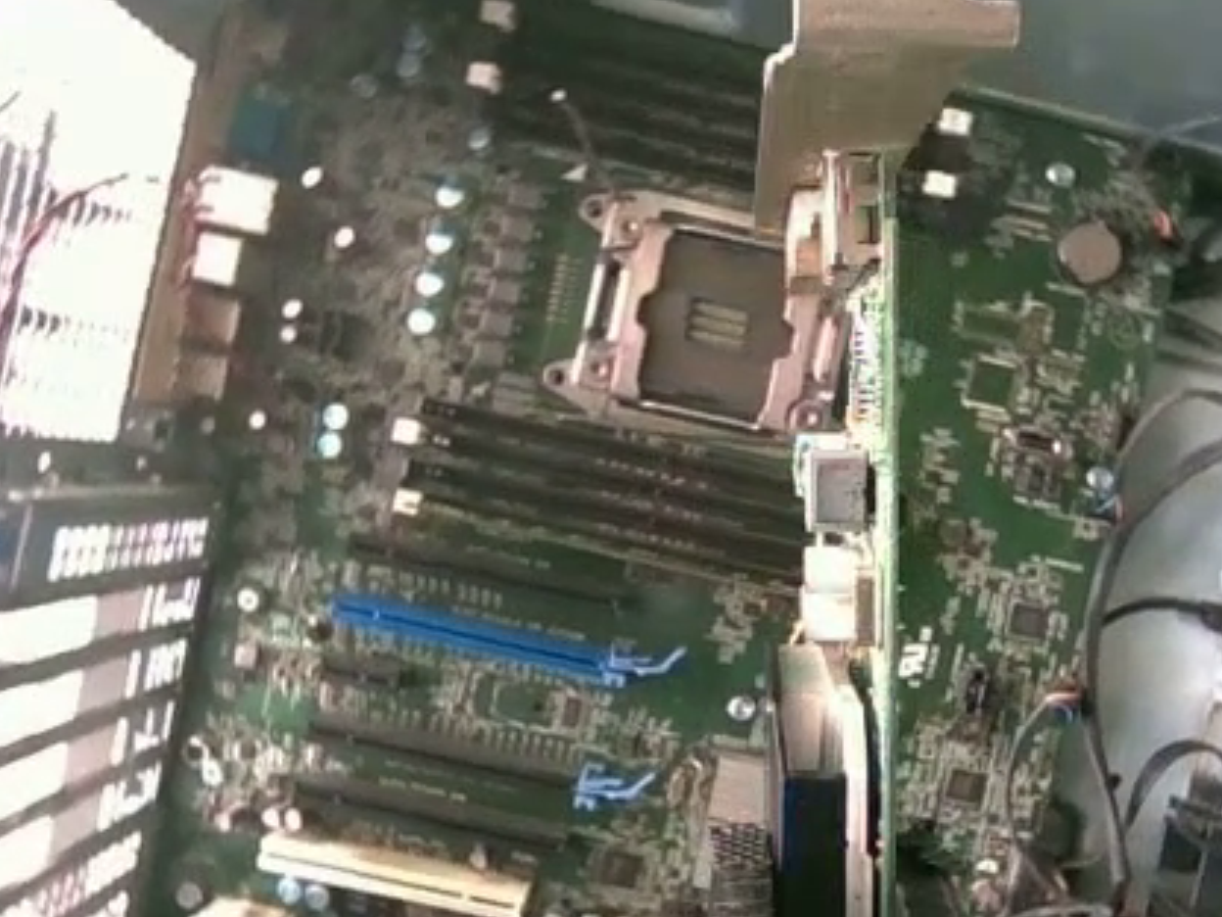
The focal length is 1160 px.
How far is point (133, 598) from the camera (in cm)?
32.7
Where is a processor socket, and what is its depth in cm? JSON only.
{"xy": [697, 339], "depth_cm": 37.6}
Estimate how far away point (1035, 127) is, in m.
0.381
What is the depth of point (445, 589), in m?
0.376
